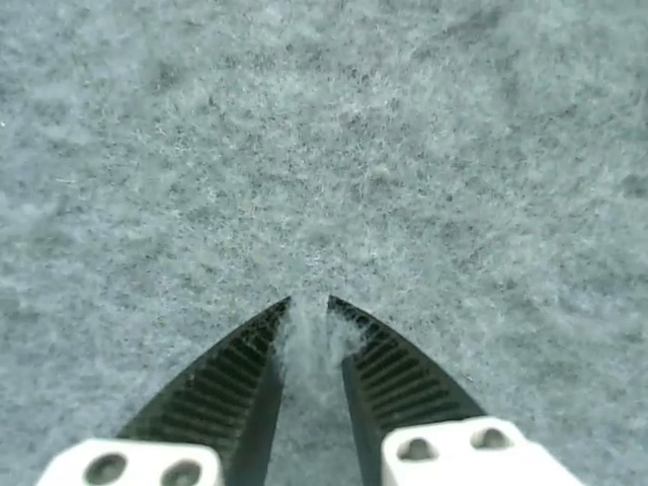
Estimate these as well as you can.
sensor-to-point at [317, 230] distance: 13 centimeters
the point at [600, 42] distance from lens: 14 centimeters
depth of the point at [192, 54]: 14 centimeters
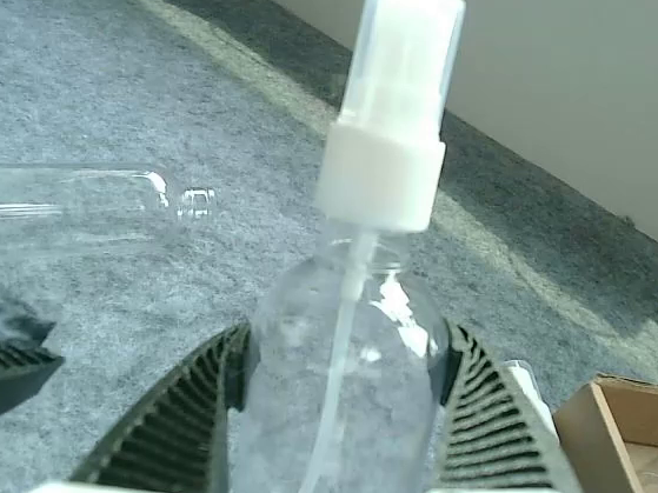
sensor-to-point at [226, 265] distance: 27 centimeters
the point at [260, 4] distance from lens: 50 centimeters
depth of the point at [339, 37]: 49 centimeters
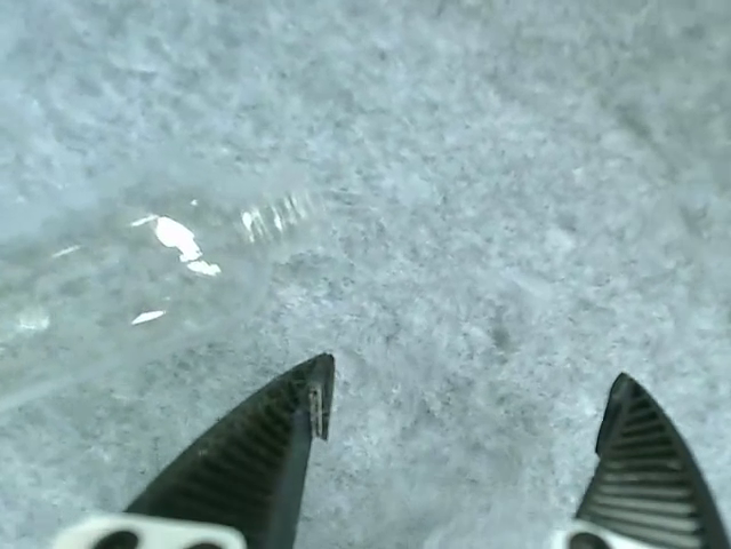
sensor-to-point at [523, 291] distance: 13 centimeters
the point at [697, 232] distance from lens: 13 centimeters
depth of the point at [546, 193]: 13 centimeters
